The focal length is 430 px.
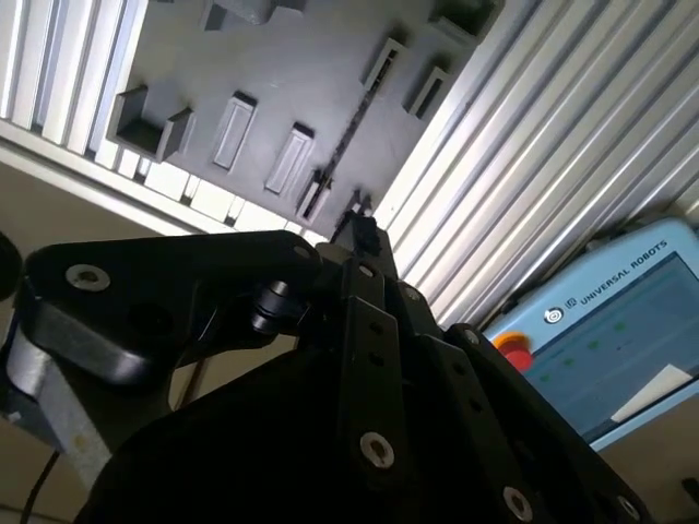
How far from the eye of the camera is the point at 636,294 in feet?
1.215

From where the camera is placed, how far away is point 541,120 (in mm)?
330

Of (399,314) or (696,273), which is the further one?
(696,273)

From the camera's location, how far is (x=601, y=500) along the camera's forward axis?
0.075 meters

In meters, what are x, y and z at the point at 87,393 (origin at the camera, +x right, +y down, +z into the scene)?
(-0.040, 0.021, 0.066)

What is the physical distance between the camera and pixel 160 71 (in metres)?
0.304

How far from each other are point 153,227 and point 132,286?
1.066 ft

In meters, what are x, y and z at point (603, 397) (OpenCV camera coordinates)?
(0.260, 0.140, 0.437)

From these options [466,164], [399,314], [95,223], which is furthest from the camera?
[95,223]

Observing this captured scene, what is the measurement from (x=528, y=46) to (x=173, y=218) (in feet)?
1.014

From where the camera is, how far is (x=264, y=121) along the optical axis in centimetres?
32.1

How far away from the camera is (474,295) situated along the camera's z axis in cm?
41.1

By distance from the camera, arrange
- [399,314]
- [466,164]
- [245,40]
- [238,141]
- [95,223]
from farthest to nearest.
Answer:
[95,223]
[466,164]
[238,141]
[245,40]
[399,314]

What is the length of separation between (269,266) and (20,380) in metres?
0.051

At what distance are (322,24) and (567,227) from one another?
26.1cm

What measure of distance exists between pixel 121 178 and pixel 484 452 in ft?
1.191

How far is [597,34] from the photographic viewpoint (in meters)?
0.300

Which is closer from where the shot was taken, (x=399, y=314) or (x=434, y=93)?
(x=399, y=314)

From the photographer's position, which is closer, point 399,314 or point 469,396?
point 469,396

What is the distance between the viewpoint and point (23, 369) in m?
0.072

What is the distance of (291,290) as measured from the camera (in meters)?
0.107

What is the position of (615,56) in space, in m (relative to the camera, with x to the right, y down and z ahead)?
(0.192, -0.147, 0.307)

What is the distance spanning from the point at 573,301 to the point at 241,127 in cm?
30.8
